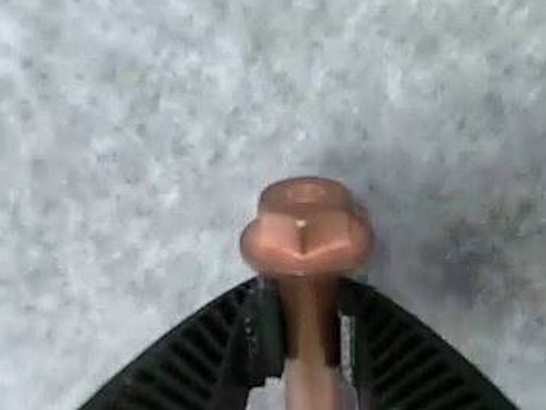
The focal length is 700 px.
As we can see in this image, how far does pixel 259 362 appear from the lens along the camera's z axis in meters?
0.12

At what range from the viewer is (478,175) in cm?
12.9

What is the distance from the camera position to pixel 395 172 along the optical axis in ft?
0.43

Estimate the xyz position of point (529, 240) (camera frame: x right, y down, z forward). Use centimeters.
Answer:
(5.0, 0.7, 13.4)

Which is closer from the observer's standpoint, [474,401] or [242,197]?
[474,401]

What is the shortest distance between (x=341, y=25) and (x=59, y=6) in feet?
0.16

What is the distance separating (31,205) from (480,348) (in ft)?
0.31

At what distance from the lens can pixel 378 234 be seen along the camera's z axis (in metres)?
0.14

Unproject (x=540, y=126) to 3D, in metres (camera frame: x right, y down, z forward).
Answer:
(0.049, -0.014, 0.124)

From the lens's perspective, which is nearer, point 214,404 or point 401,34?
point 214,404

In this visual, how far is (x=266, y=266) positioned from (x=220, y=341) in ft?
0.05

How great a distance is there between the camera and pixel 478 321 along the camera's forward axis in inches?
5.64

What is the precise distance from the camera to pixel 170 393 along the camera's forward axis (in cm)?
9.7

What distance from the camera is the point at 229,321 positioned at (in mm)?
117

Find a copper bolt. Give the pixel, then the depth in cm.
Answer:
[308, 285], 11.8 cm

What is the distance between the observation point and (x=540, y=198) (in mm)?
130

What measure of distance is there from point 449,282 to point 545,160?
0.03 meters

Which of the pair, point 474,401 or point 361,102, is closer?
point 474,401
